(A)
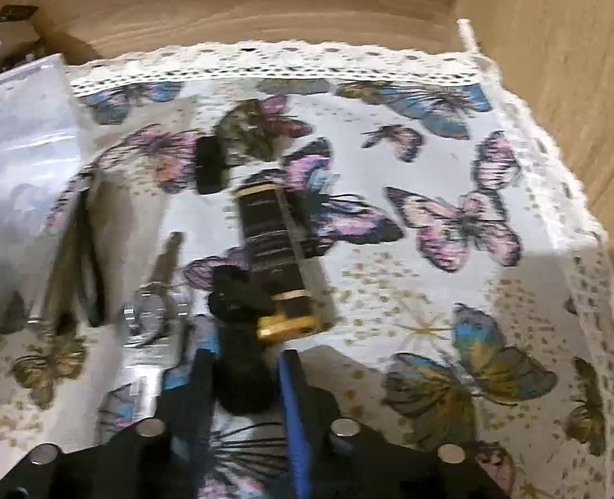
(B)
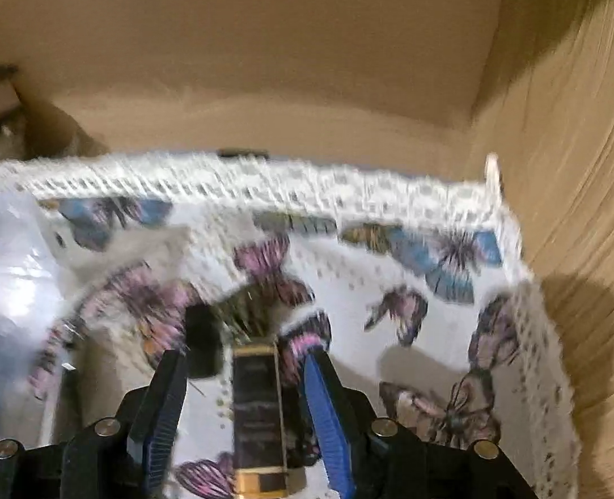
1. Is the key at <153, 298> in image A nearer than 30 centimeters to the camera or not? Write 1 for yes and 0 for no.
1
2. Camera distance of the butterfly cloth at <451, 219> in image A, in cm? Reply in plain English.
The butterfly cloth at <451, 219> in image A sits about 17.1 centimeters away.
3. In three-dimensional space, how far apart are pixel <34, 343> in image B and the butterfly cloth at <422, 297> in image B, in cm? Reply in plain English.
Roughly 23.5 centimeters in a straight line.
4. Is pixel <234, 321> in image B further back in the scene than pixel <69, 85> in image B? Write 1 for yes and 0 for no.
0
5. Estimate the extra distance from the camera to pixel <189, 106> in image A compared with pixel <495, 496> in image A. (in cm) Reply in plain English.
Roughly 17.2 centimeters.
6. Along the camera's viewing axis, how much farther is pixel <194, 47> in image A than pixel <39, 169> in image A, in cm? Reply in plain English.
by 4.6 centimeters
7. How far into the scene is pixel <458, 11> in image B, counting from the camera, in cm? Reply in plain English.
Approximately 21.0 centimeters.
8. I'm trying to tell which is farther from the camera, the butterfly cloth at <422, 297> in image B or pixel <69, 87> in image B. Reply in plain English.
Pixel <69, 87> in image B is further.
